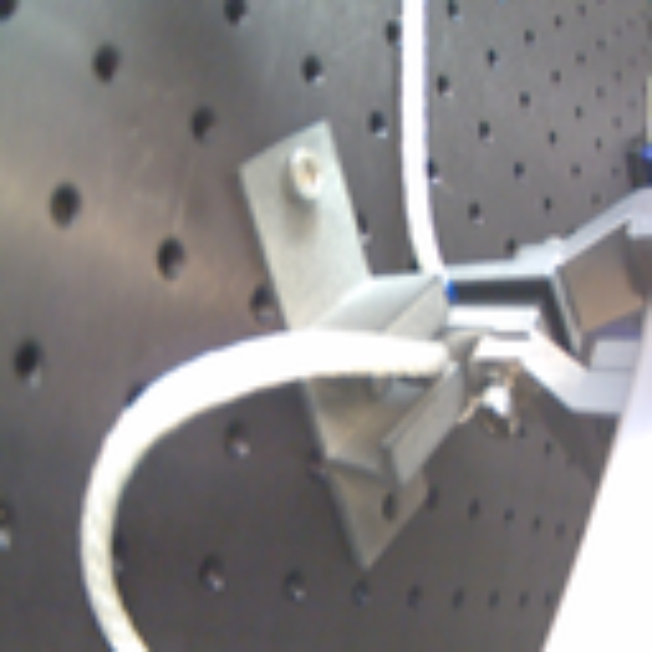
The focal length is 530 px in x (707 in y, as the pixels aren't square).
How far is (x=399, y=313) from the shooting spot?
11.6 centimetres

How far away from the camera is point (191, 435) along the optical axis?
116 mm

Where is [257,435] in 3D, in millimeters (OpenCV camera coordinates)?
(-15, 20, 126)

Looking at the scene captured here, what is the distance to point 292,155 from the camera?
12.4 cm

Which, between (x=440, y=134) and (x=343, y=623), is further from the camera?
(x=440, y=134)

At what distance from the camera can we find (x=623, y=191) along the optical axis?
0.273 meters

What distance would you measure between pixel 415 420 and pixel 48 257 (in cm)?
8.3

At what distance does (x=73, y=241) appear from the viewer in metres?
0.099

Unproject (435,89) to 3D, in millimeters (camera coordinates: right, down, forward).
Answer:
(37, -58, 167)

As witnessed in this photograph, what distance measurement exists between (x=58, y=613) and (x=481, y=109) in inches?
6.90

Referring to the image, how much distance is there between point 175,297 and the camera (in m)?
0.113

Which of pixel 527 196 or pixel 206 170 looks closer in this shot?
pixel 206 170

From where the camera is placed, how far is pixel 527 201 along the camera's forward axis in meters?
0.201

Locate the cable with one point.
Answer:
(155, 420)

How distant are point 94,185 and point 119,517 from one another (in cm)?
5.2

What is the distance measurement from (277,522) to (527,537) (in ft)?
0.413

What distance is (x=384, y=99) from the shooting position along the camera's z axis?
152mm

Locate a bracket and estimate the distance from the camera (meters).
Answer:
(318, 231), 0.134 meters

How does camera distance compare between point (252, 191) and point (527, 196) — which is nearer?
point (252, 191)
